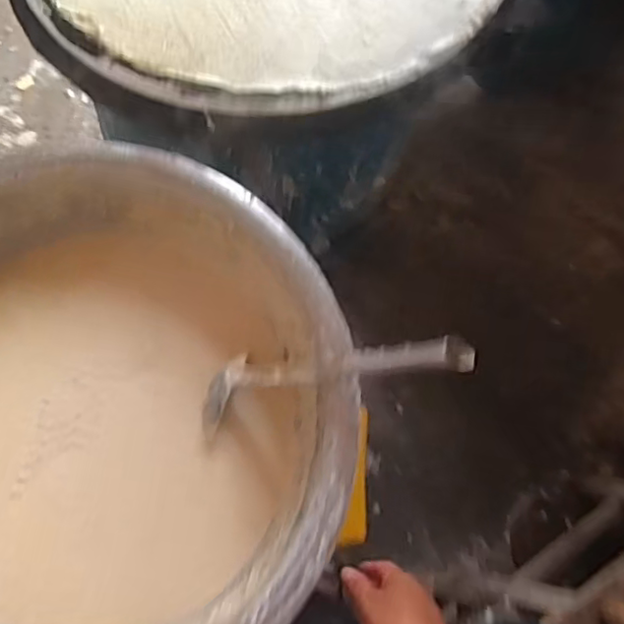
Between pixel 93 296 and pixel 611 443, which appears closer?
pixel 93 296

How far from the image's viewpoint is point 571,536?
1095mm

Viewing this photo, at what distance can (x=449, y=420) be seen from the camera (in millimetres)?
1309

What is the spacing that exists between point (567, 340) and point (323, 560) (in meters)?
1.098

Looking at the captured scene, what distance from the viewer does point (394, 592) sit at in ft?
1.833

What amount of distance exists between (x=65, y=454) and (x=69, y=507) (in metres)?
0.057

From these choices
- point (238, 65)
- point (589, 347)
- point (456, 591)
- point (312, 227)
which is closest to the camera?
point (238, 65)

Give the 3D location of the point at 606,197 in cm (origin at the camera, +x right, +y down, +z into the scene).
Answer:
(66.6, -27.0, 153.0)

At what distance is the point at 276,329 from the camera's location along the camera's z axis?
70.4 centimetres

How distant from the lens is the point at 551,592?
105.6cm

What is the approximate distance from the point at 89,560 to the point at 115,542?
0.108 ft

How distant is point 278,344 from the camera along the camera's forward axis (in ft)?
2.316

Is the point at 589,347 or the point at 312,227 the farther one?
the point at 589,347

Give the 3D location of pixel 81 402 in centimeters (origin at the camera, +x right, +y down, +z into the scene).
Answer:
(-27.3, 10.6, 68.8)

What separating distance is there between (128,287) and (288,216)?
1.053ft

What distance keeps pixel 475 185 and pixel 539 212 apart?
6.09 inches

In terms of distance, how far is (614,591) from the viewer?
907mm

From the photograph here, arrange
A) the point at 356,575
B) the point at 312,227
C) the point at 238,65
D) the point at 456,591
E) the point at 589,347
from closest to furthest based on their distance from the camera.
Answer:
1. the point at 356,575
2. the point at 238,65
3. the point at 312,227
4. the point at 456,591
5. the point at 589,347

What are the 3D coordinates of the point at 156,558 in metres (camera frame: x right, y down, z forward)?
(-0.169, 0.260, 0.641)

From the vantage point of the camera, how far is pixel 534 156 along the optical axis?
1524 millimetres

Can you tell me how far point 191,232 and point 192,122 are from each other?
130mm

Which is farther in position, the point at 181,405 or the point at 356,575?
the point at 181,405

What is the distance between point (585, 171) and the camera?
152.2 cm
